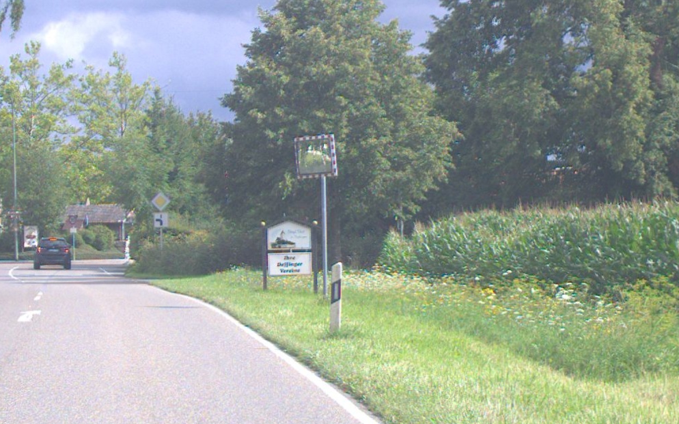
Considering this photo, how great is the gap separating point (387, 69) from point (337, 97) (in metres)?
1.93

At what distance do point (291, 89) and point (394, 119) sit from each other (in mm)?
3530

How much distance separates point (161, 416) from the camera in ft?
58.0

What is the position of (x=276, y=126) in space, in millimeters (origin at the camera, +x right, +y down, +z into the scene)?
(-2042, -2781, 76787)

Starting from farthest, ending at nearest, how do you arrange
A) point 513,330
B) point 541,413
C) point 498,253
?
1. point 498,253
2. point 513,330
3. point 541,413

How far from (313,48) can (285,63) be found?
126 cm

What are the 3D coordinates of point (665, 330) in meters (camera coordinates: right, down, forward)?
(3.39, 1.23, 24.59)

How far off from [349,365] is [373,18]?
183ft

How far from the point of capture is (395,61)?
79350mm

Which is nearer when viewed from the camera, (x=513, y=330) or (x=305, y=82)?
(x=513, y=330)

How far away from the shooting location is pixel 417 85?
7840 centimetres

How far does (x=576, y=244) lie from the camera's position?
4481cm

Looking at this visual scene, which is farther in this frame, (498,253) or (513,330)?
(498,253)

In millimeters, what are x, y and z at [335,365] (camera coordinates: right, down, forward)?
(-40, 1556, 23904)

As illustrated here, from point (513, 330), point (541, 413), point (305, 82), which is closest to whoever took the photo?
point (541, 413)

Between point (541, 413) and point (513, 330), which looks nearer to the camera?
point (541, 413)

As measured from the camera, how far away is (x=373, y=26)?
7863 cm

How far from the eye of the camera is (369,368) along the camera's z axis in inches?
873

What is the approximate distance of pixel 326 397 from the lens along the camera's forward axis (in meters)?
19.8

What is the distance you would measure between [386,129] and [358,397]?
57.2 meters

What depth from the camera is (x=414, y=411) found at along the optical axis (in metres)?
17.7

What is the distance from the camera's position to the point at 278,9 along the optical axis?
7897 cm

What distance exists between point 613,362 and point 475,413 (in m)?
7.82
